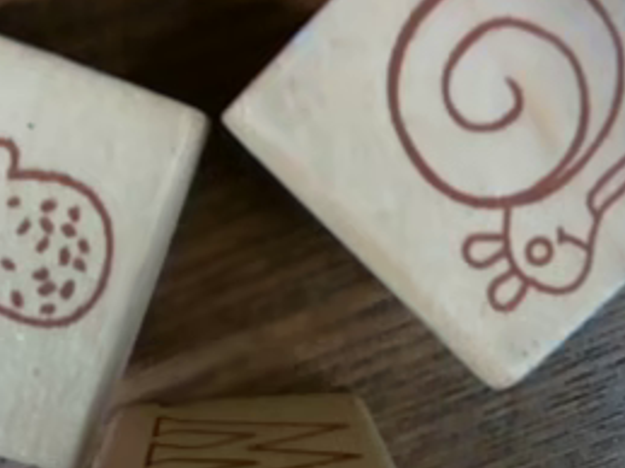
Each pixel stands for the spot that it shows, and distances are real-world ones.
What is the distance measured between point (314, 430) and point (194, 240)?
0.98 inches

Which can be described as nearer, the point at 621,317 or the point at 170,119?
the point at 170,119

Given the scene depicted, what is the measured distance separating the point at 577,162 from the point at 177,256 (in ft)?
0.15

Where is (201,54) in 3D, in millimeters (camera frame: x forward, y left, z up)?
(84, 12, 19)

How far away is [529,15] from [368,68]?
0.01 m

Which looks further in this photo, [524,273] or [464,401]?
[464,401]

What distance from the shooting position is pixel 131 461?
74mm

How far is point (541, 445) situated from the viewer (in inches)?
3.72

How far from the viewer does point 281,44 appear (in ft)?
0.28

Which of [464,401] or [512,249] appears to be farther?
[464,401]

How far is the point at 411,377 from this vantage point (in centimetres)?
9.2

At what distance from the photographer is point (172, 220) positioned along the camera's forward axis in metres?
0.06

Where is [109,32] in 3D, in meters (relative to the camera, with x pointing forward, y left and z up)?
(0.083, 0.021, 0.021)

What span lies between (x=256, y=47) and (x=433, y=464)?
52 millimetres

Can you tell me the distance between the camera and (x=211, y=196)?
0.09m

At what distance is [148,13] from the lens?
0.08 m

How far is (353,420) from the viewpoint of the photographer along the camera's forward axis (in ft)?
0.27

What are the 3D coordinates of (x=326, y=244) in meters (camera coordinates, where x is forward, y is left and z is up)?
(0.088, -0.001, -0.001)

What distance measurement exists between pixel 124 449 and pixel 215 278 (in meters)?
0.02

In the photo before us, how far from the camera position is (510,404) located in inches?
3.67
